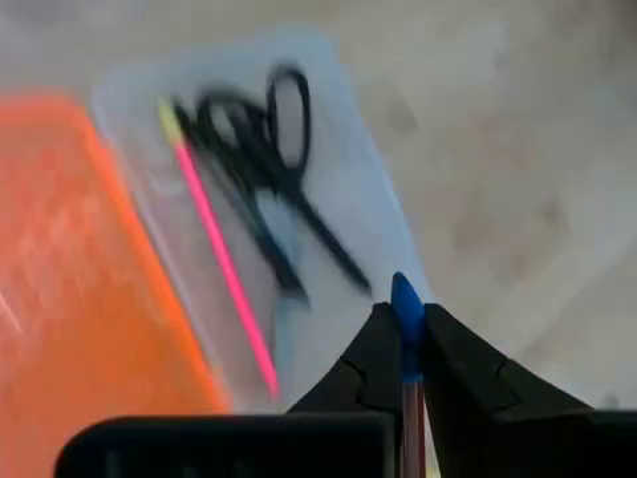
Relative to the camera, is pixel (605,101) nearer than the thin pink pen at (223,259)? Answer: No.
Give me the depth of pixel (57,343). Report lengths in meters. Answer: 0.24 meters.
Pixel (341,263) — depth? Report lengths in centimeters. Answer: 28 centimeters.
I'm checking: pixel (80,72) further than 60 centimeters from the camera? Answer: No.
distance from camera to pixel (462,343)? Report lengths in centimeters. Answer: 8 centimeters.
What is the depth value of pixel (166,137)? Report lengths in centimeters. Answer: 26 centimeters.
